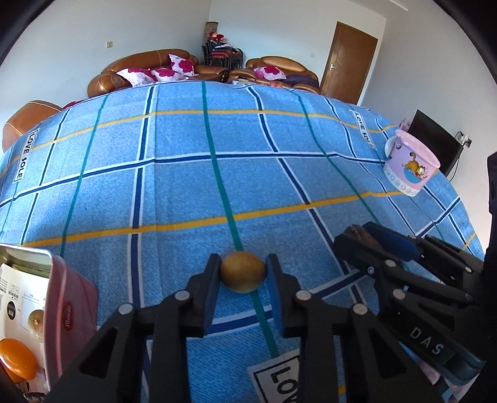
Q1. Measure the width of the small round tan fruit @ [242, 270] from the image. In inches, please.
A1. The estimated width of the small round tan fruit @ [242, 270] is 1.0 in.

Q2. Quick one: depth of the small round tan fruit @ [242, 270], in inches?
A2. The depth of the small round tan fruit @ [242, 270] is 4.1 in.

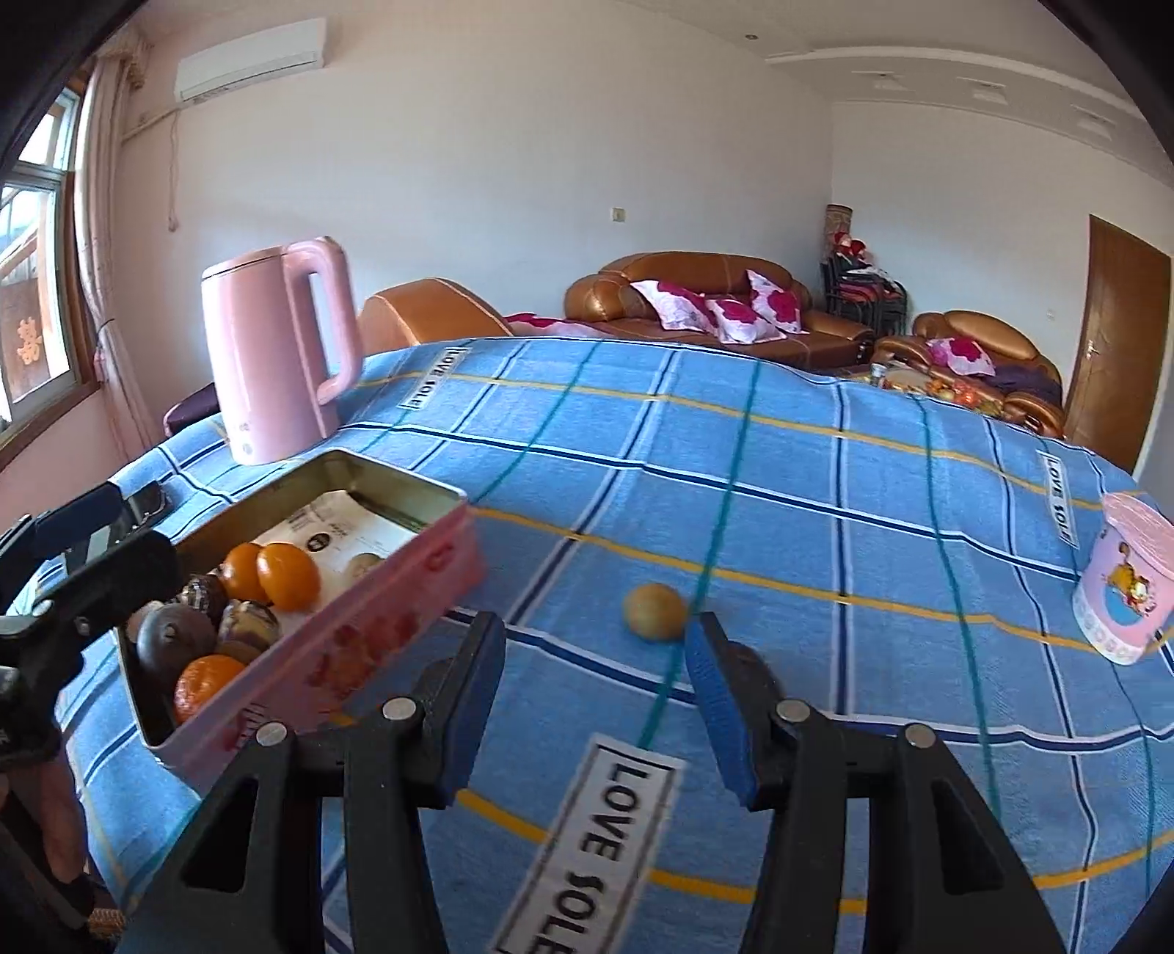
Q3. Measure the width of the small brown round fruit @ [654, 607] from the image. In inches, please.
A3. The estimated width of the small brown round fruit @ [654, 607] is 1.1 in.

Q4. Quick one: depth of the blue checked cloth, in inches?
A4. The depth of the blue checked cloth is 10.7 in.

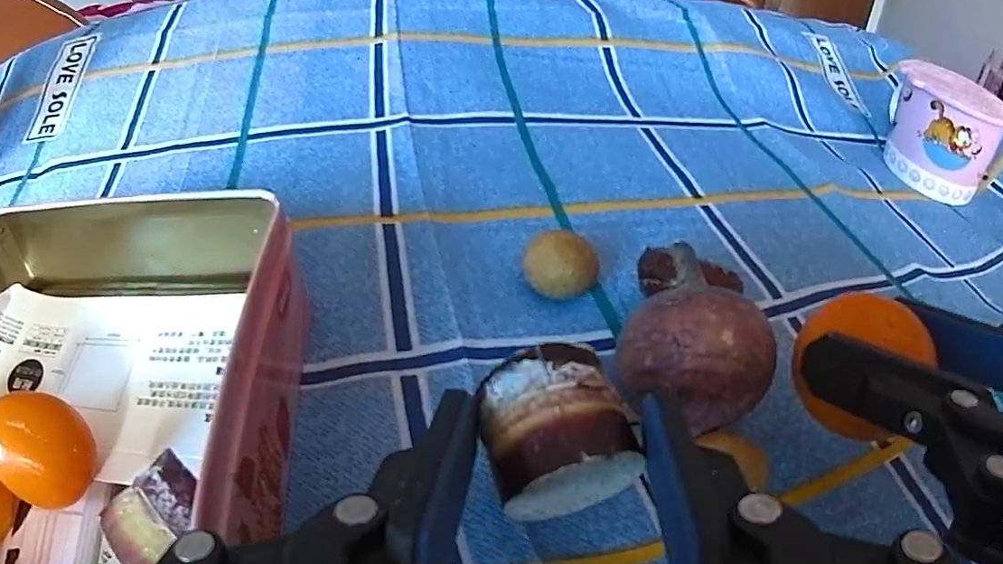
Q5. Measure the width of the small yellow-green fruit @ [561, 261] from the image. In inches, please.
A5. The estimated width of the small yellow-green fruit @ [561, 261] is 1.1 in.

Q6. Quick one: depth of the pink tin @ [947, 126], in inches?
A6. The depth of the pink tin @ [947, 126] is 12.3 in.

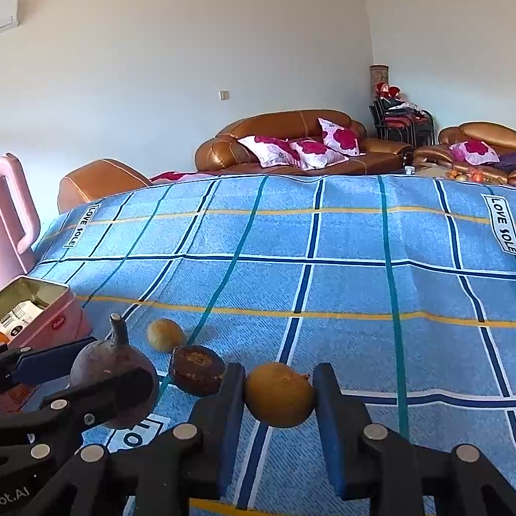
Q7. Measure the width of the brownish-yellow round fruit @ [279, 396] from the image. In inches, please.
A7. The estimated width of the brownish-yellow round fruit @ [279, 396] is 1.0 in.

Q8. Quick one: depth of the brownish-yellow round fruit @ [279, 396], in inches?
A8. The depth of the brownish-yellow round fruit @ [279, 396] is 4.1 in.

